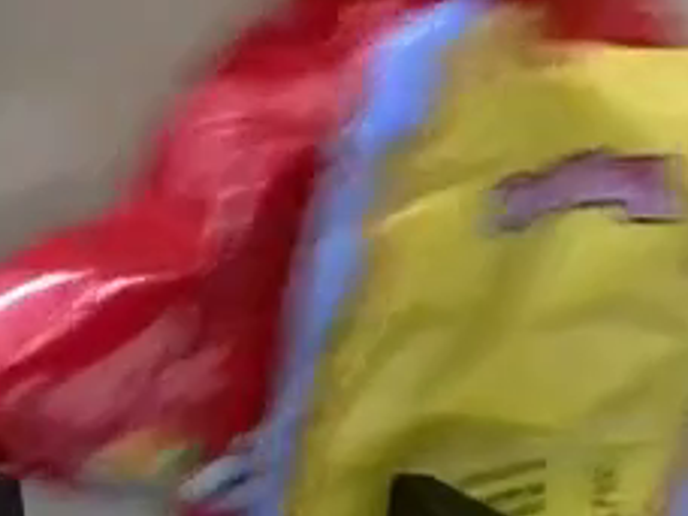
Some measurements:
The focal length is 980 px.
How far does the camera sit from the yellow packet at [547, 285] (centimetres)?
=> around 10.3 centimetres
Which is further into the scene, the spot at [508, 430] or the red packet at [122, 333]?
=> the spot at [508, 430]
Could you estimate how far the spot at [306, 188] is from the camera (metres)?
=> around 0.091 metres
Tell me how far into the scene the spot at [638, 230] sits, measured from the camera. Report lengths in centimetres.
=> around 10.7 centimetres
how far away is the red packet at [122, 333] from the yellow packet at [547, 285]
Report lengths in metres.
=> around 0.042 metres
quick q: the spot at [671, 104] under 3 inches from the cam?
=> no
